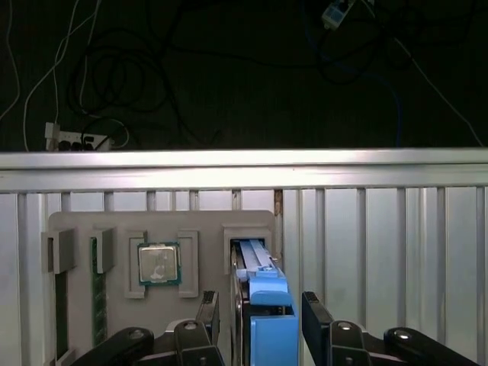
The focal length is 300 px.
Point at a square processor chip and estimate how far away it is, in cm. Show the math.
Pixel: (158, 264)
Endpoints: (138, 264), (179, 262)
Size in pixels = √((179 − 138)² + (264 − 262)²) = 41 px
True size ≈ 3.6 cm
Distance from the camera = focal length × true size ÷ size in pixels = 300 × 3.6 ÷ 41 = 26.3 cm
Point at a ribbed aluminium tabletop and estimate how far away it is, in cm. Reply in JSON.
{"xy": [381, 252], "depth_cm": 29.1}
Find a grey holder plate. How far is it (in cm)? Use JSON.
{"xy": [115, 221], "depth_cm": 27.2}
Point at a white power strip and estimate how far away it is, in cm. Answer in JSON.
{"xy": [76, 139], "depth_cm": 108.6}
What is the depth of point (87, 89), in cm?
110.3
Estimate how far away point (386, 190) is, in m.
0.290
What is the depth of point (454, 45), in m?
1.137
